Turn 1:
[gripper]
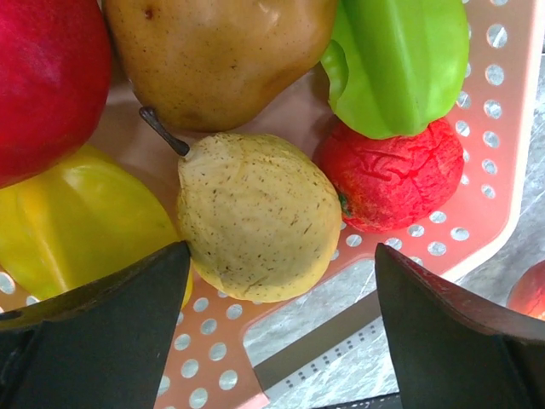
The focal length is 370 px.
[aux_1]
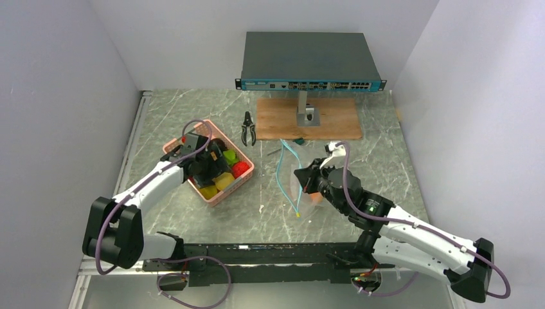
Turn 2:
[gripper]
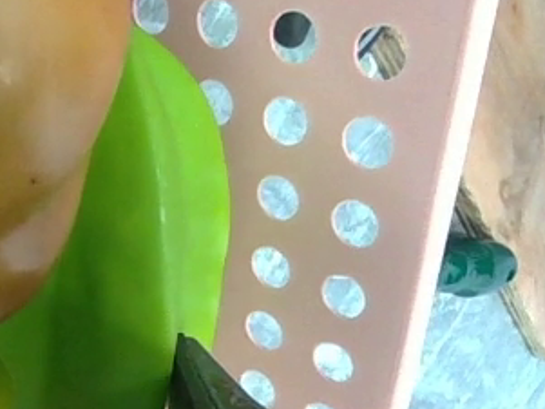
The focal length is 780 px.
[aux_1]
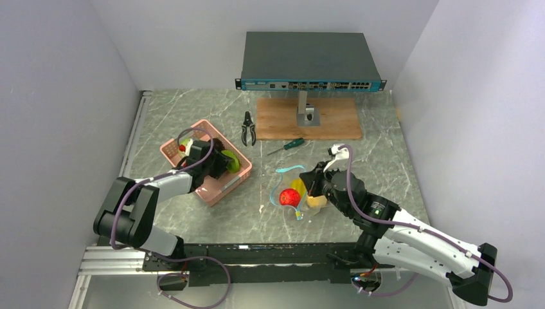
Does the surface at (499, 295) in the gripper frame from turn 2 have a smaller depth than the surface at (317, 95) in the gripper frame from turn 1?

No

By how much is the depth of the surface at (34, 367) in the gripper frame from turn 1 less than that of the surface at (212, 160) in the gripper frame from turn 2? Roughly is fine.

3 inches

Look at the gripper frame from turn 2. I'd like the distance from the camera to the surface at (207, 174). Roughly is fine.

Roughly 5 inches

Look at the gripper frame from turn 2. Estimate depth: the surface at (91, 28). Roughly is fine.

Roughly 3 inches

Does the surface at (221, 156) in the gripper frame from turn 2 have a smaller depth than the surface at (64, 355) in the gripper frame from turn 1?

No

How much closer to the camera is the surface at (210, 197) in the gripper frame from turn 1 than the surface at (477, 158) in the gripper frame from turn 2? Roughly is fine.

9 inches

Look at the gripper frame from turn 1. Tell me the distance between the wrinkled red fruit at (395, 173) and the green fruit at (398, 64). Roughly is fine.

Roughly 2 inches

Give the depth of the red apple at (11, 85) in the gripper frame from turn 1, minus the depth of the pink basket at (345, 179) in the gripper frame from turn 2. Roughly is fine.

-2 inches

